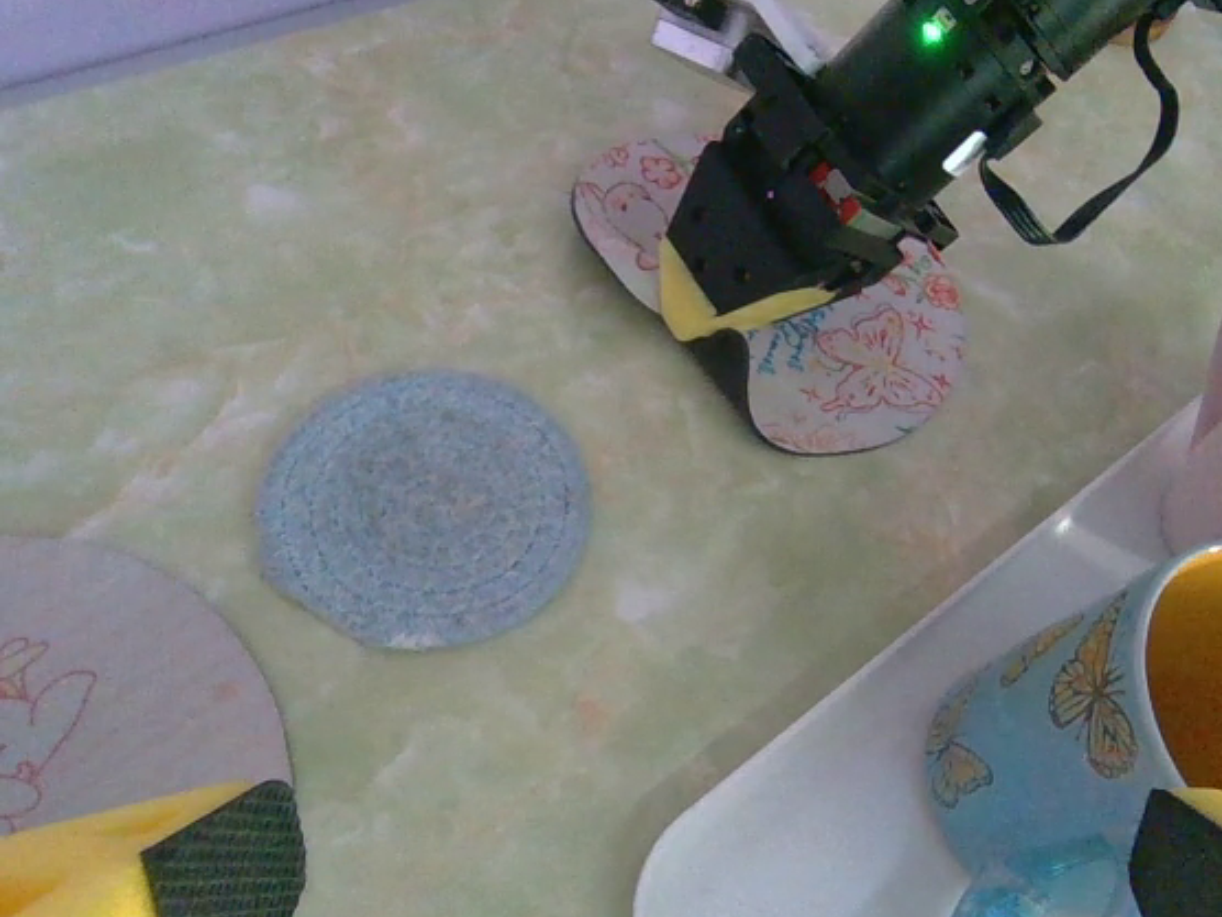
Question: Ignore everything else; how wide is the grey-blue round coaster in m? Just the number.
Answer: 0.108

Question: How far back from the lens is the grey-blue round coaster in m? Just the number.
Answer: 0.291

